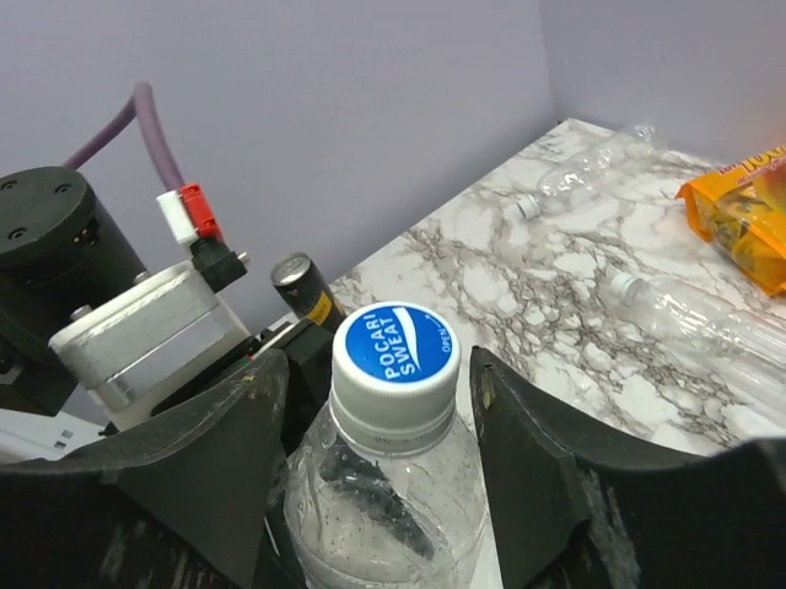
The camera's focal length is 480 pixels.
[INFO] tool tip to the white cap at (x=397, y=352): 29 mm
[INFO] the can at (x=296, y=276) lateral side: left
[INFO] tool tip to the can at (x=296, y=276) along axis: 304 mm
